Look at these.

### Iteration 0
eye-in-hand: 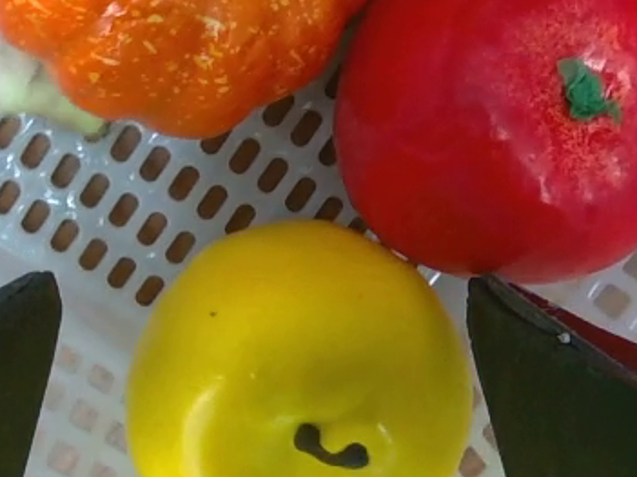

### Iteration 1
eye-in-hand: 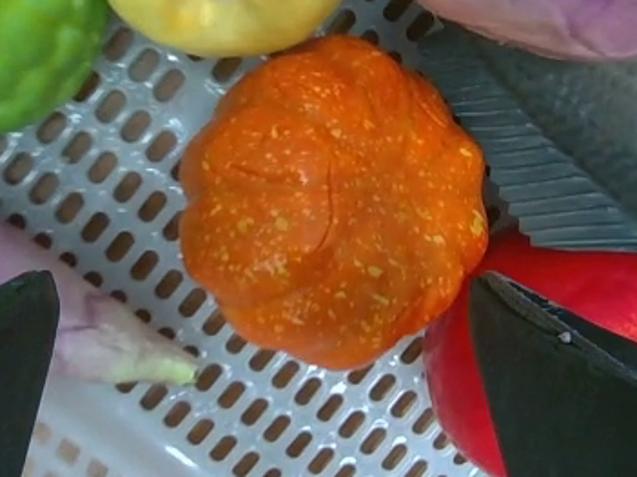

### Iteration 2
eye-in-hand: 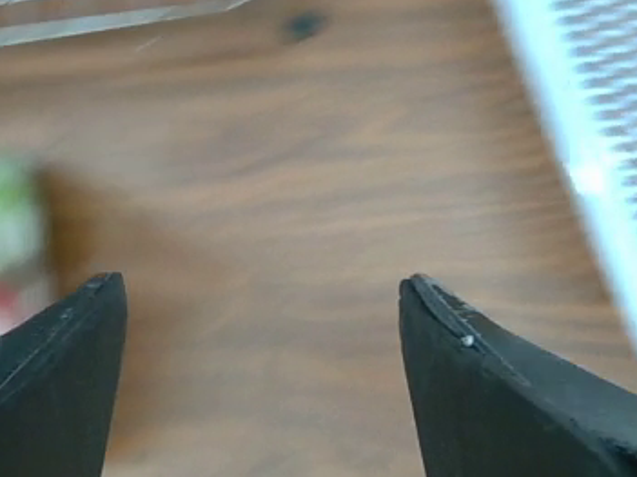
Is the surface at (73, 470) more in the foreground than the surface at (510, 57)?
yes
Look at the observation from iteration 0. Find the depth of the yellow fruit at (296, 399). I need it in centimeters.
around 13.2 centimetres
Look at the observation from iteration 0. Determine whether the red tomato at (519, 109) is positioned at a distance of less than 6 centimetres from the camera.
no
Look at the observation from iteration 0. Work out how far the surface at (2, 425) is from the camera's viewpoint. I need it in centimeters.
around 11.6 centimetres
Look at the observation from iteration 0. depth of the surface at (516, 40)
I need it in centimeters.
around 12.9 centimetres
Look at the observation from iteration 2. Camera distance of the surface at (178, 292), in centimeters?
around 42.9 centimetres
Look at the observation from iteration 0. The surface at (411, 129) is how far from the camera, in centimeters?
around 13.8 centimetres
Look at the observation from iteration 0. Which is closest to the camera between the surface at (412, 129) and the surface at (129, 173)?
the surface at (412, 129)
